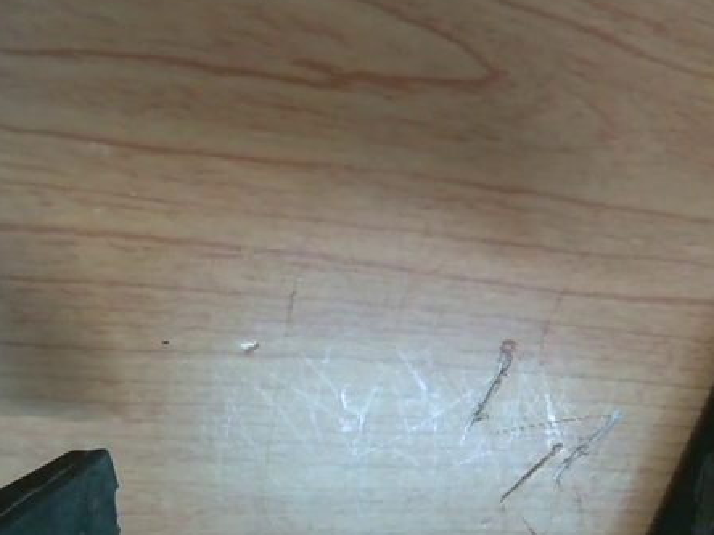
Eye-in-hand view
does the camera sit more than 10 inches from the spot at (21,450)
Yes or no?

No.

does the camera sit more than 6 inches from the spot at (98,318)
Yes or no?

No.

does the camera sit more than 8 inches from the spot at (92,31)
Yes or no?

No.

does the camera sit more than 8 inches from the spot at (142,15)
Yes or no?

No.

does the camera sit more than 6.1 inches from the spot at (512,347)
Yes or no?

No.

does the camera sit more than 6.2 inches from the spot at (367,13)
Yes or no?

No.

